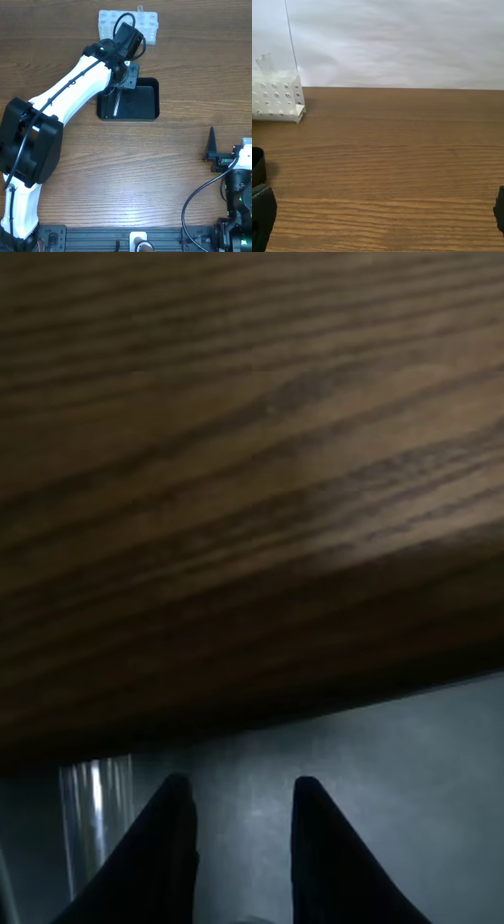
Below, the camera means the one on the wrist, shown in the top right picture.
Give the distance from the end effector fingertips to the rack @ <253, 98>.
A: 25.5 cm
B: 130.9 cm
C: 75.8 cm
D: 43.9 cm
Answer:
D: 43.9 cm
